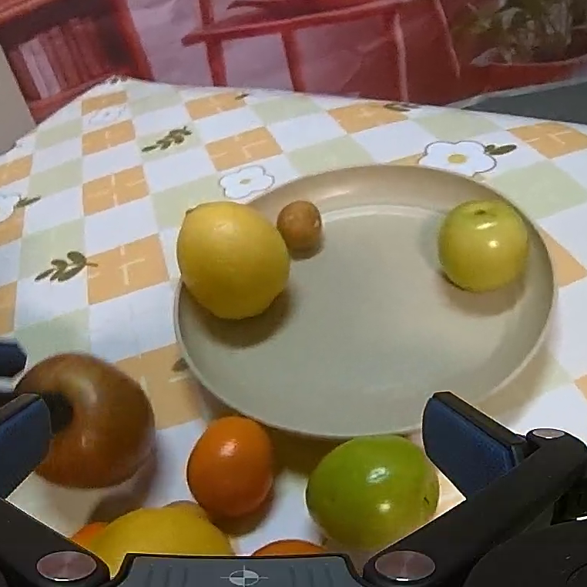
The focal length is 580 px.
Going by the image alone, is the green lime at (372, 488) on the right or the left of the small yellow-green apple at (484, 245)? left
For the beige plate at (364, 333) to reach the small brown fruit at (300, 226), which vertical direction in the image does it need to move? up
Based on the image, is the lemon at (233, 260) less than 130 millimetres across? Yes
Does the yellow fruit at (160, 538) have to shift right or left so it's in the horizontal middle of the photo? right
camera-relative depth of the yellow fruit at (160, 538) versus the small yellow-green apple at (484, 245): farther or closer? closer
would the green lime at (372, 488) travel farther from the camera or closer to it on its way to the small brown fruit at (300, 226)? farther
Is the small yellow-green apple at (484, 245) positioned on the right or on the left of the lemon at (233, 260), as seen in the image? right
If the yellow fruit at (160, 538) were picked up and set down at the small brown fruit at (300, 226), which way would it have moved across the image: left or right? right
